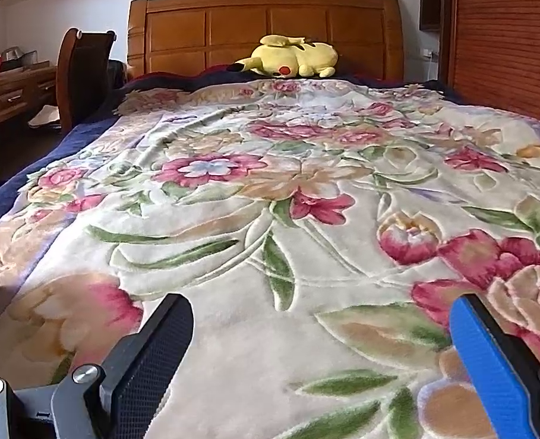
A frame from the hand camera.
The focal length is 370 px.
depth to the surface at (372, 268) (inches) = 14.1
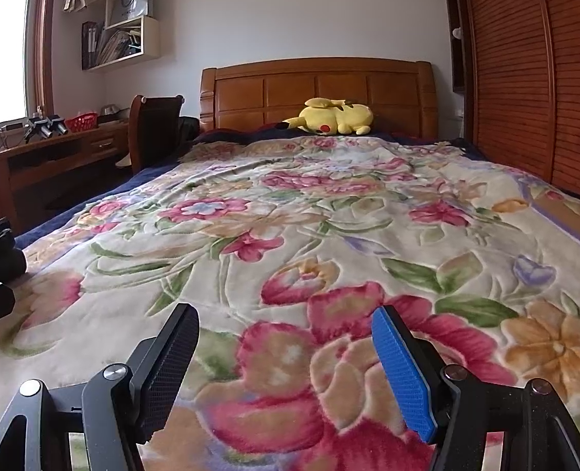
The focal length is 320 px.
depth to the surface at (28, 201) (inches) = 41.1
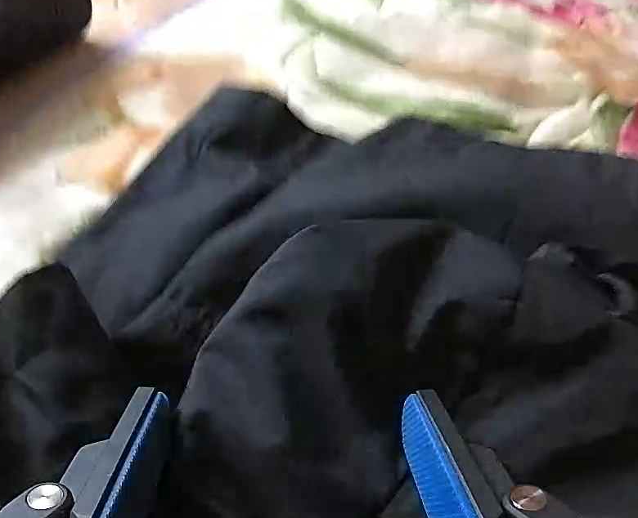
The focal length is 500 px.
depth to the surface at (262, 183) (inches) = 6.5
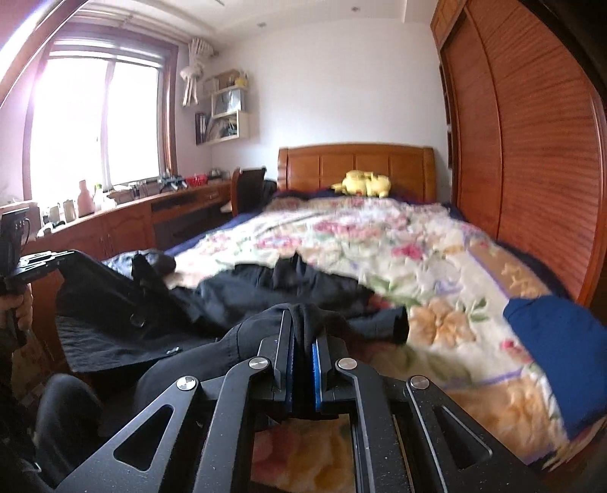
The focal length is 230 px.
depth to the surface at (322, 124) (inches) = 75.6
